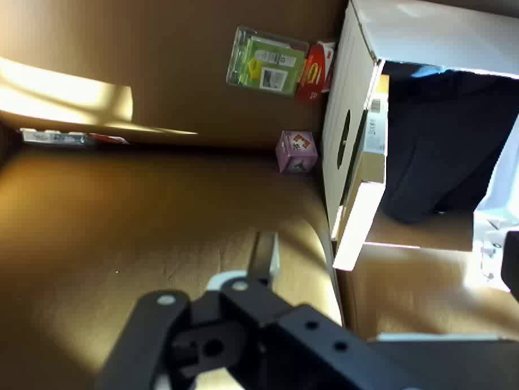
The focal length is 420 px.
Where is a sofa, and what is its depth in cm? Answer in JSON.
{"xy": [147, 227], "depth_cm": 66.8}
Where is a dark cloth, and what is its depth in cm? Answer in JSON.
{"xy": [442, 141], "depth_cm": 63.1}
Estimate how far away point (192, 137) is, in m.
0.780
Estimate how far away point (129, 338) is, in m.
0.093
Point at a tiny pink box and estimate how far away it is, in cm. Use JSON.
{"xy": [297, 150], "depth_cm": 80.3}
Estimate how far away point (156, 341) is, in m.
0.091
